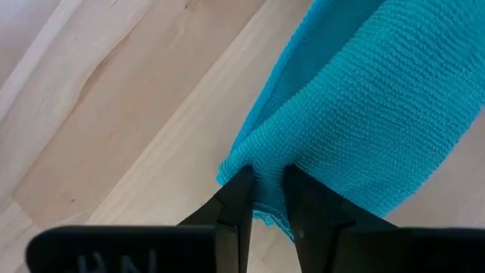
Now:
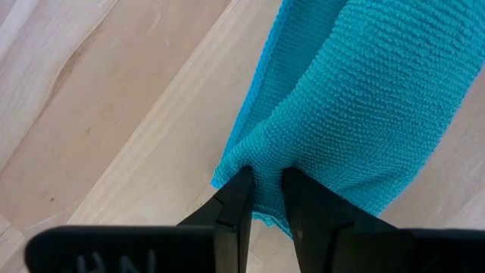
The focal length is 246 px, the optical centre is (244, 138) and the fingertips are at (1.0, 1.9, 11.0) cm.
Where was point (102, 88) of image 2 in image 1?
[126, 95]
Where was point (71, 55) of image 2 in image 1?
[99, 63]
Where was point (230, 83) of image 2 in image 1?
[248, 93]
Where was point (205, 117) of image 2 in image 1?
[223, 125]
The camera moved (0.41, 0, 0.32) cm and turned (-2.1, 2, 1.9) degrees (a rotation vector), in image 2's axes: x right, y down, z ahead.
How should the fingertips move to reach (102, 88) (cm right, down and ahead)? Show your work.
Match in image 1: (126, 95)
Lens distortion: small
With the camera's turn undone = (126, 95) rotated by (2.1, -2, -1.9) degrees = (113, 89)
Parallax in x = 113 − 102 = 11 px
Pixels from centre = 113 − 244 = -131 px
Depth = (focal length × move right − pixels from centre × move ahead) / parallax = (246 × 0.41 − (-131) × 0.32) / 11 = (100.86 − (-41.92)) / 11 = 142.78 / 11 = 13.0 cm
Right of the camera = (x − centre x) × depth / focal length = (102 − 244) × 13.0 / 246 = -7.5 cm
Down from the camera = (y − centre y) × depth / focal length = (88 − 138) × 13.0 / 246 = -2.6 cm
Offset = (right, down, depth) − fingertips = (-7.5, -2.6, 13.0) − (1.0, 1.9, 11.0) = (-8.5, -4.5, 2.0) cm
Would closing now pinch that exact spot? no
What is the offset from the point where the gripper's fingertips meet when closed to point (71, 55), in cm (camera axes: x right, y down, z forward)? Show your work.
Match in image 1: (99, 63)
Lens distortion: small
With the camera's turn undone = (99, 63) rotated by (2.1, -2, -1.9) degrees = (83, 56)
Parallax in x = 83 − 71 = 12 px
Pixels from centre = 83 − 244 = -161 px
Depth = (focal length × move right − pixels from centre × move ahead) / parallax = (246 × 0.41 − (-161) × 0.32) / 12 = (100.86 − (-51.52)) / 12 = 152.38 / 12 = 12.7 cm
Right of the camera ≈ -9.1 cm
Down from the camera ≈ -4.3 cm
Offset = (right, down, depth) − fingertips = (-9.1, -4.3, 12.7) − (1.0, 1.9, 11.0) = (-10.1, -6.2, 1.7) cm
Would closing now pinch that exact spot? no
